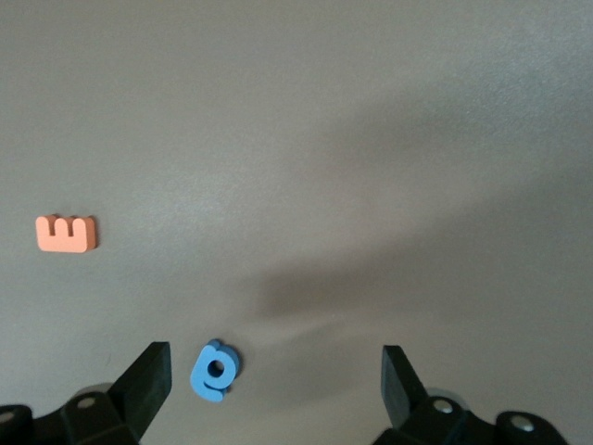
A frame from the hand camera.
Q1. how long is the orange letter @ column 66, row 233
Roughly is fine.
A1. 0.03 metres

